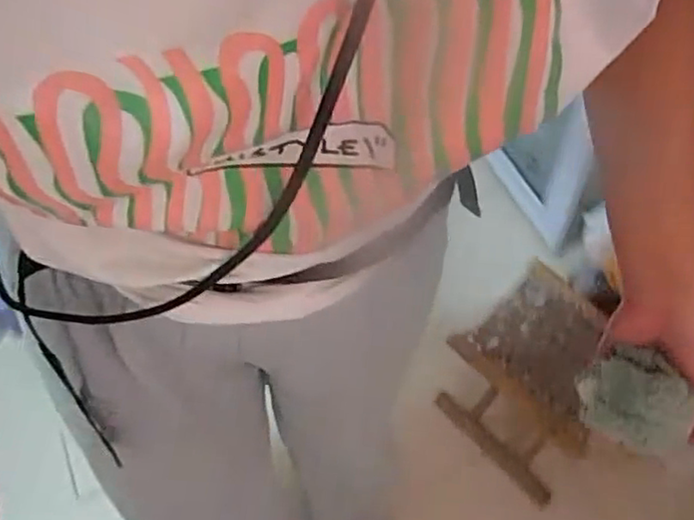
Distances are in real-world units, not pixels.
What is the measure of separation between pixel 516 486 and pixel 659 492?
11.25 inches

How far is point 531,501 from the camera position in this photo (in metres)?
1.287

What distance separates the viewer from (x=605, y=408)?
46.9 cm

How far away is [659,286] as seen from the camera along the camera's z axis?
1.458 feet

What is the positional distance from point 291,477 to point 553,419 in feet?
1.475

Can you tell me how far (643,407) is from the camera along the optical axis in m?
0.451

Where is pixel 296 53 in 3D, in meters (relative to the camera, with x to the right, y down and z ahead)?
(-0.017, -0.071, 0.225)

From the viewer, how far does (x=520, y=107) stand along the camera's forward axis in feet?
0.854

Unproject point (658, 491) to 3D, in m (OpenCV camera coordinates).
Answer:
(0.631, 0.469, 1.244)

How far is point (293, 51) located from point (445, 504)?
126.4 cm

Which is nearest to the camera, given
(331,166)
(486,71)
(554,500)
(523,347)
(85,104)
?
(85,104)

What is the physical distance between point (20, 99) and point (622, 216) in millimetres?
393

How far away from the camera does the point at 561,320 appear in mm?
1173

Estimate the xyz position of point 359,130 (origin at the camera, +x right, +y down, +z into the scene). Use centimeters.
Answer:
(0.6, -5.4, 27.3)

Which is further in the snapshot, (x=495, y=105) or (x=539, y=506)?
(x=539, y=506)

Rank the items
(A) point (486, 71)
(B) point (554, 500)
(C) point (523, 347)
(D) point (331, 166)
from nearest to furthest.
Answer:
(A) point (486, 71), (D) point (331, 166), (C) point (523, 347), (B) point (554, 500)

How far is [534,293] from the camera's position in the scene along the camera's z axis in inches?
47.54

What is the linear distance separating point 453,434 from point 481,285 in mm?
366

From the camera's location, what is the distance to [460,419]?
54.25 inches

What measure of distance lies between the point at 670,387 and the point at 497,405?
0.950m

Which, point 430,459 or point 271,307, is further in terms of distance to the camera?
point 430,459

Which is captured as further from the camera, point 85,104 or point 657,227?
point 657,227

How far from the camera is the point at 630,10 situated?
0.791 ft
